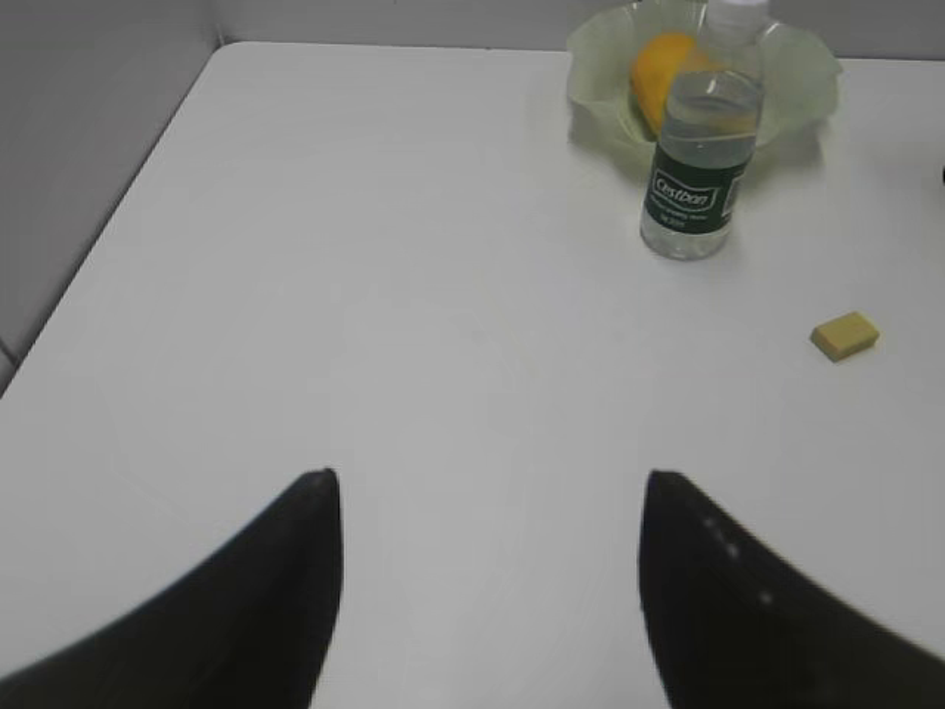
Quick question, how long is the yellow eraser at (851, 333)?
0.035 m

Hey, how wide's the yellow eraser at (851, 333)?
0.023 m

